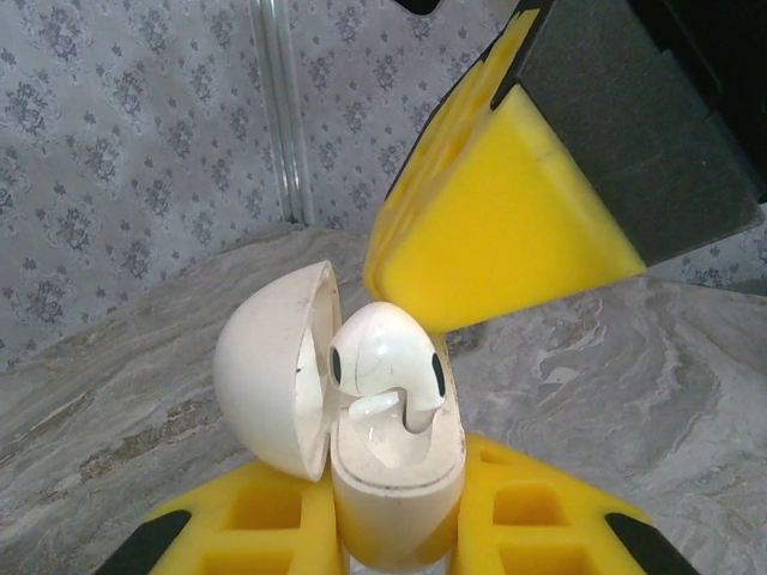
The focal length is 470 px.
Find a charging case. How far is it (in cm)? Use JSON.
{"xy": [398, 478], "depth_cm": 6.3}
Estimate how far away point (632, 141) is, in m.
0.071
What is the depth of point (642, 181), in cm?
7.2
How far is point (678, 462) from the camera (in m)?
0.333
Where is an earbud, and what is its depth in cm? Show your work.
Pixel: (381, 352)
Edge pixels: (374, 395), (416, 322)
Apparent span = √((416 − 374)² + (395 − 322)²) = 84 px
Actual span ≈ 1.3 cm
Depth = focal length × actual span ÷ apparent span = 470 × 1.3 ÷ 84 = 7.3 cm
